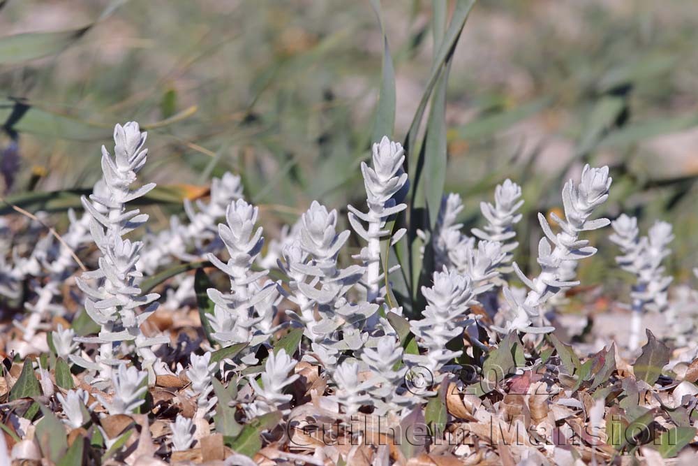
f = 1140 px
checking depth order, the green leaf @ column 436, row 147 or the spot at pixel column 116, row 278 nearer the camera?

The spot at pixel column 116, row 278.

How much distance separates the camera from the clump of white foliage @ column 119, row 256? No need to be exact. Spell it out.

Five hundred fifty-five millimetres.

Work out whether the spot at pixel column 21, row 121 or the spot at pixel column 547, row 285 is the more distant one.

The spot at pixel column 21, row 121.

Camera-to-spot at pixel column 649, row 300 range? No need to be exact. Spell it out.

Seven hundred thirty-seven millimetres.

